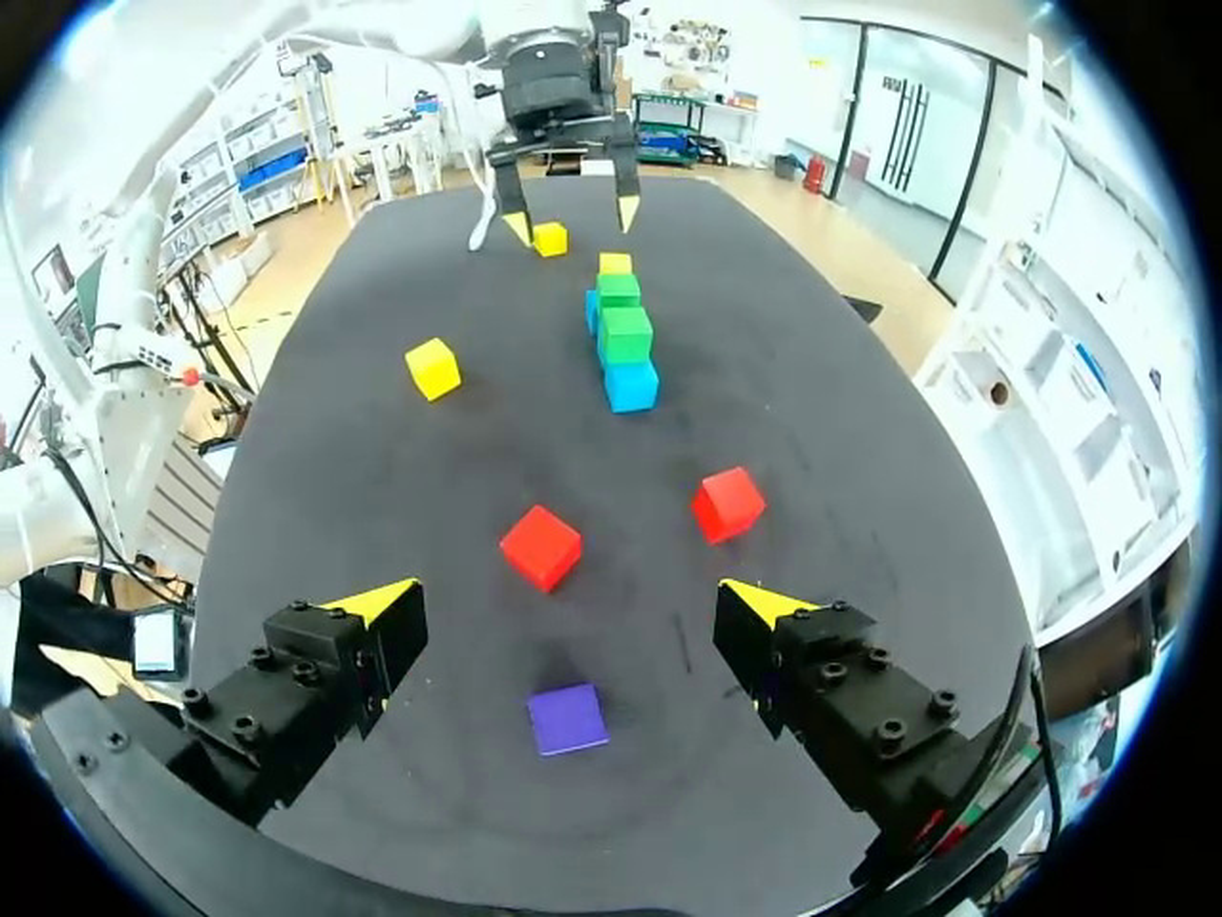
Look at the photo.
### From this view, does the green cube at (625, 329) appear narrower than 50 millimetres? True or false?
true

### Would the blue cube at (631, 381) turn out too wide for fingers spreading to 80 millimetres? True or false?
false

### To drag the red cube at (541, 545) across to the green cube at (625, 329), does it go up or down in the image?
up

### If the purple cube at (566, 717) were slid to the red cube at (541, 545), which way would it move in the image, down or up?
up

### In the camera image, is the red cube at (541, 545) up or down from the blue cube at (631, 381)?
down

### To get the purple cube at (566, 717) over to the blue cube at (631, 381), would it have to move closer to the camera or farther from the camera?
farther

